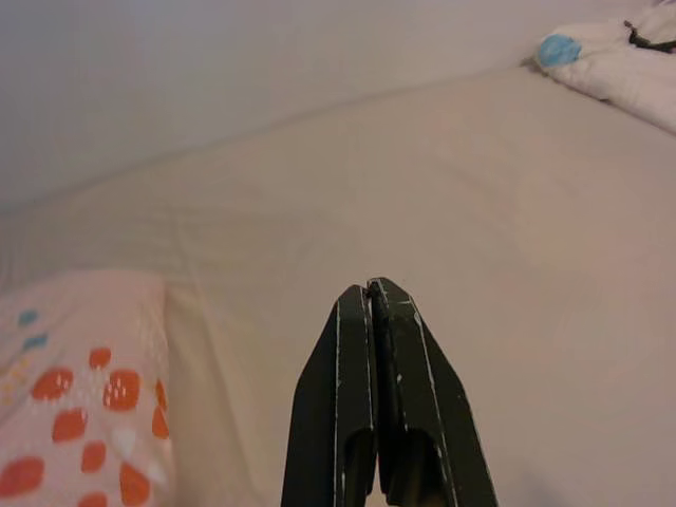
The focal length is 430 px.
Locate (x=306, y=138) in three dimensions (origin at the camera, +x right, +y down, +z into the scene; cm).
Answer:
(-6.5, -21.5, 82.4)

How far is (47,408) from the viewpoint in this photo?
38.1cm

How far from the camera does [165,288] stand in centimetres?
59.7

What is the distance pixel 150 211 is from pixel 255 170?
192 mm

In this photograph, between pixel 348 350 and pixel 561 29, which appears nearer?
pixel 348 350

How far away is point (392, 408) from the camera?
71 millimetres

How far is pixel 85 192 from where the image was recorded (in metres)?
0.809

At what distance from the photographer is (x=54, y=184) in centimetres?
81.2

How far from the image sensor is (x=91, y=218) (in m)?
0.762

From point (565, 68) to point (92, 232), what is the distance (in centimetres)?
98.0

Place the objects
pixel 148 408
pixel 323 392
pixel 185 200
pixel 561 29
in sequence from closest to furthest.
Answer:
1. pixel 323 392
2. pixel 148 408
3. pixel 185 200
4. pixel 561 29

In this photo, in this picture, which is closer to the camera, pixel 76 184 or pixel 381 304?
pixel 381 304

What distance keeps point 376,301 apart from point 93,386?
0.413 meters

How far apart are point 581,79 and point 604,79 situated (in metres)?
0.044

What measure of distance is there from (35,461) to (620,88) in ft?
3.425

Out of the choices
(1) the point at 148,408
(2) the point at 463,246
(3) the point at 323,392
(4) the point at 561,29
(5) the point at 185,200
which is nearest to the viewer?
(3) the point at 323,392

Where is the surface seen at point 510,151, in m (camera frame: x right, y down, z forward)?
(0.293, -0.176, 0.756)

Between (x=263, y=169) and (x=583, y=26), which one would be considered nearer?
(x=263, y=169)

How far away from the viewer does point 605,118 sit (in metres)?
0.817

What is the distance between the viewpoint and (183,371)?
20.52 inches

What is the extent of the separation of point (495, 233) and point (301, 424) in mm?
583

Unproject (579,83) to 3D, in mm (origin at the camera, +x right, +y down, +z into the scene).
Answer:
(490, -349, 896)

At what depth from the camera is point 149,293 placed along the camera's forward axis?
0.556 metres
